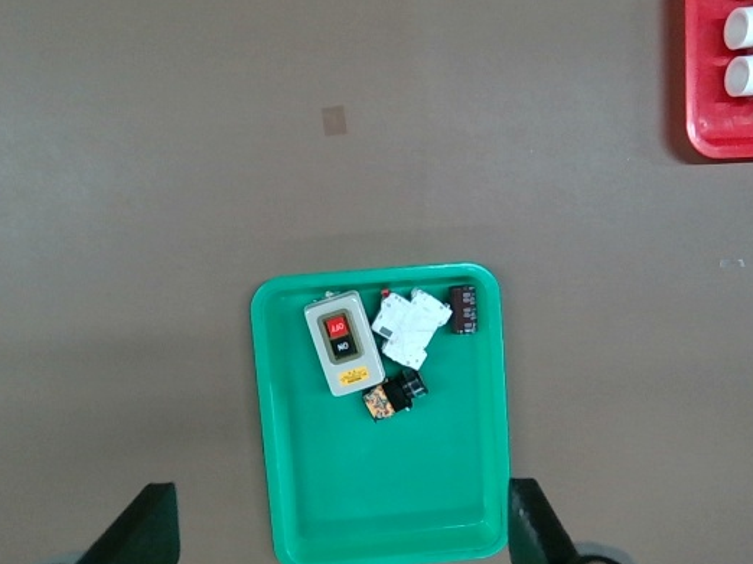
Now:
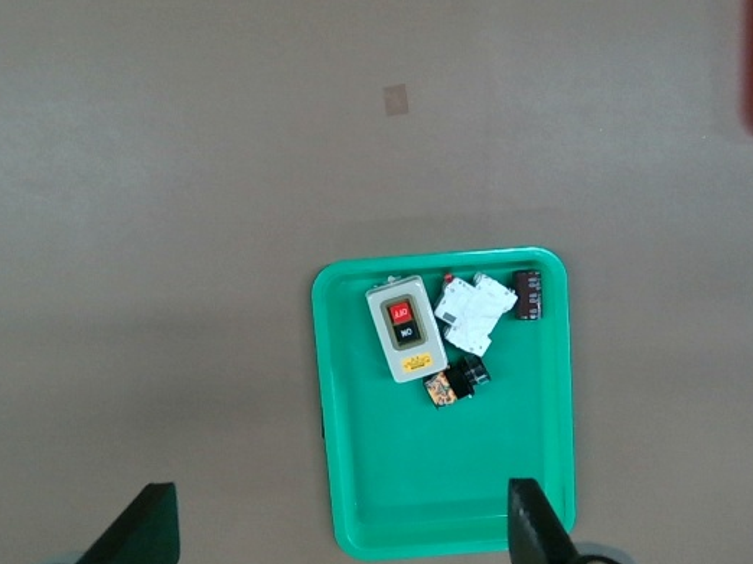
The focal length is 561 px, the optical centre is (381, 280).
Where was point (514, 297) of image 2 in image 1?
[448, 312]
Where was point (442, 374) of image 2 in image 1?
[380, 387]
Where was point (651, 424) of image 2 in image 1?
[584, 435]
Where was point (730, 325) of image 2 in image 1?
[657, 338]
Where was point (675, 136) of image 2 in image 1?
[601, 157]
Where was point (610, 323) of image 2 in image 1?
[544, 337]
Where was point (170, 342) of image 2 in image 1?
[109, 358]
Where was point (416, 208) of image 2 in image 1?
[354, 225]
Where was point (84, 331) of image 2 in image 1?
[20, 347]
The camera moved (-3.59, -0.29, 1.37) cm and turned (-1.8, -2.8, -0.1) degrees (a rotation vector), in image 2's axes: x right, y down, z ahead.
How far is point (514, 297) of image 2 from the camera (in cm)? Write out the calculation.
Same point in image 1: (448, 312)
Lens distortion: small
Without the rotation = (448, 312) rotated by (1.8, 2.8, 0.1) degrees = (476, 295)
Shift in x = 476 - 514 = -38 px
Pixels from centre = 476 - 381 = 95 px
Depth = (focal length * move right - pixels from centre * move ahead) / shift = (561 * (-3.59) - 95 * 1.37) / (-38) = (-2013.99 - 130.15) / (-38) = -2144.14 / (-38) = 56.4 cm
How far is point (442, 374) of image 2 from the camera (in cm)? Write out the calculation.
Same point in image 1: (380, 387)
Lens distortion: small
Without the rotation = (380, 387) rotated by (1.8, 2.8, 0.1) degrees = (407, 369)
Shift in x = 407 - 442 = -35 px
Pixels from centre = 407 - 381 = 26 px
Depth = (focal length * move right - pixels from centre * move ahead) / shift = (561 * (-3.59) - 26 * 1.37) / (-35) = (-2013.99 - 35.62) / (-35) = -2049.61 / (-35) = 58.6 cm
